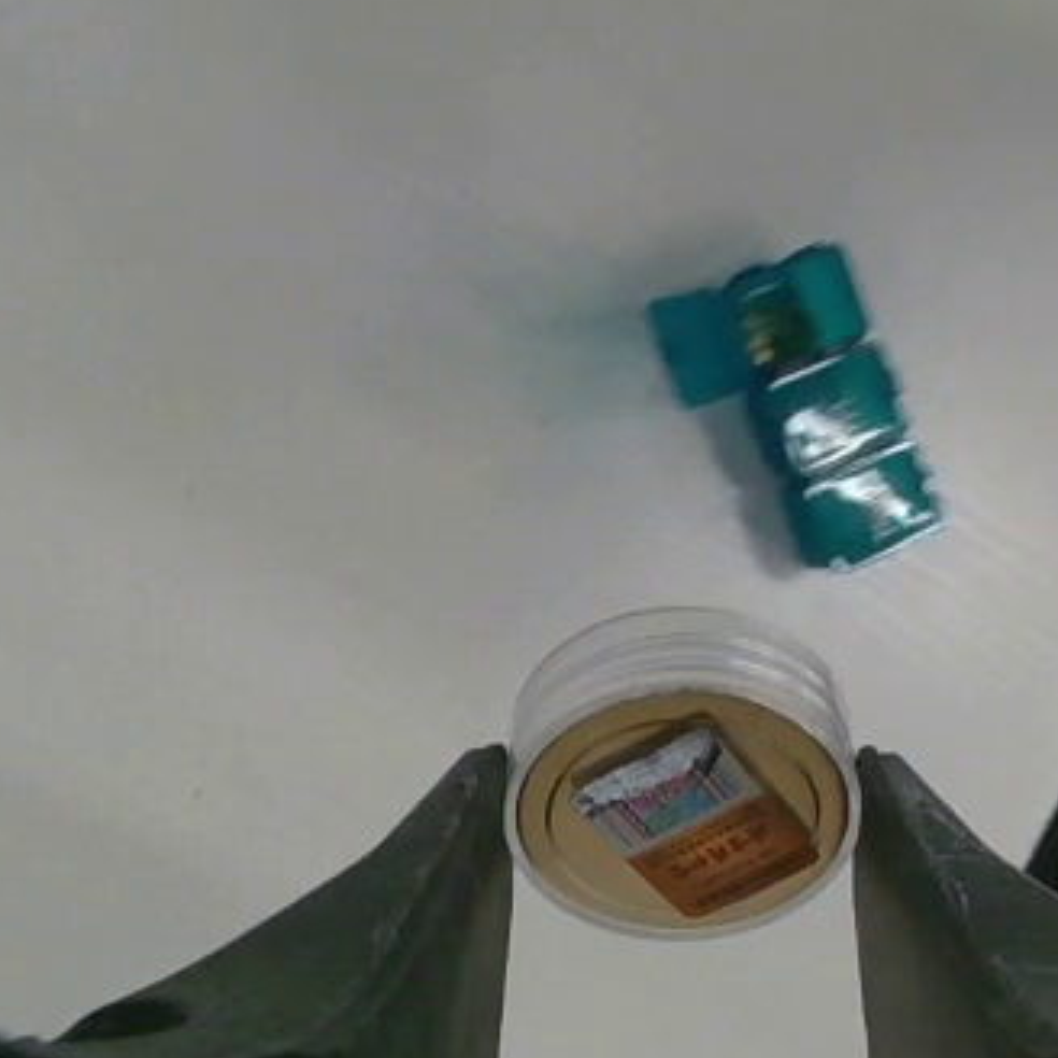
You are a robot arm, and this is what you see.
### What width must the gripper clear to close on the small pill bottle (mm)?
Maybe 38 millimetres.

